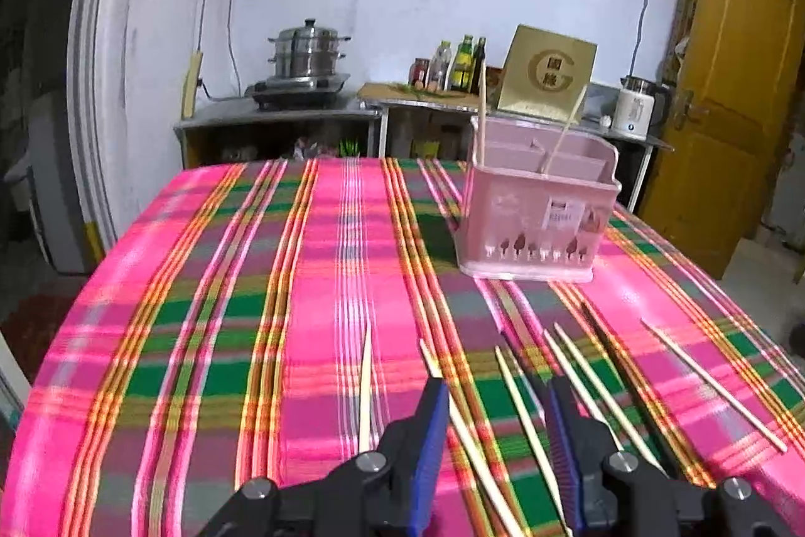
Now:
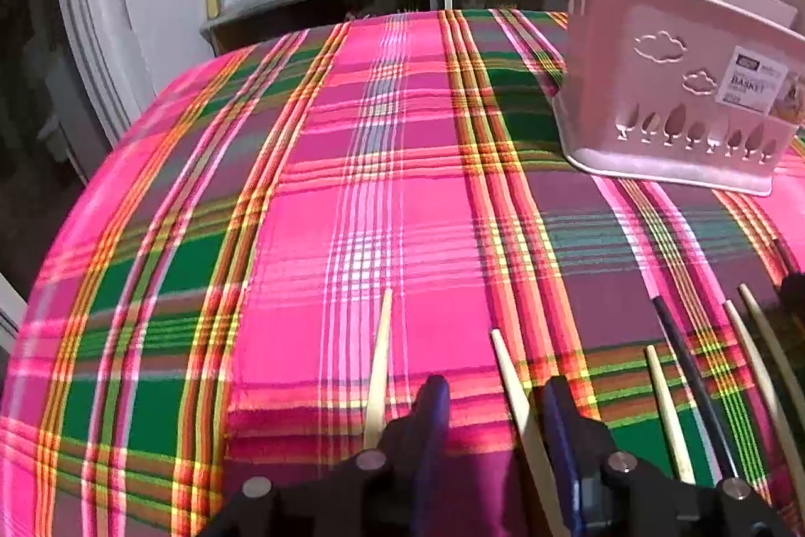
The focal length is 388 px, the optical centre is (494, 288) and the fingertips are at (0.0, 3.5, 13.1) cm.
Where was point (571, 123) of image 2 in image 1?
[463, 247]
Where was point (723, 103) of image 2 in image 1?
[546, 230]
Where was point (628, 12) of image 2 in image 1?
[489, 188]
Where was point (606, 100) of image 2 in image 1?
[479, 235]
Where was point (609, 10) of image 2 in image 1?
[480, 189]
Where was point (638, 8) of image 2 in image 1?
[495, 185]
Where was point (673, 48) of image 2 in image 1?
[515, 203]
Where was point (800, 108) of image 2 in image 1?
[599, 224]
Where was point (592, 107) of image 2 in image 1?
[472, 239]
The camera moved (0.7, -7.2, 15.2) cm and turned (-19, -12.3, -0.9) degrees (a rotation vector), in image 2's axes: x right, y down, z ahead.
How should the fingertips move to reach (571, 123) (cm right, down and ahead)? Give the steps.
Same point in image 1: (463, 247)
Lens distortion: too large to triangulate
Estimated depth ≈ 20.2 cm
Right of the camera ≈ 4.4 cm
Down from the camera ≈ -9.3 cm
From the fingertips = (right, down, depth) - fingertips = (4.4, -9.3, 20.2) - (0.0, 3.5, 13.1) = (4.4, -12.8, 7.1) cm
Between the fingers? no
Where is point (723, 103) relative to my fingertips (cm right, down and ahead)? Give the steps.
Same point in image 1: (546, 230)
Lens distortion: too large to triangulate
Estimated depth ≈ 15.8 cm
Right of the camera ≈ 11.8 cm
Down from the camera ≈ -9.6 cm
From the fingertips = (right, down, depth) - fingertips = (11.8, -9.6, 15.8) - (0.0, 3.5, 13.1) = (11.8, -13.1, 2.7) cm
Between the fingers? no
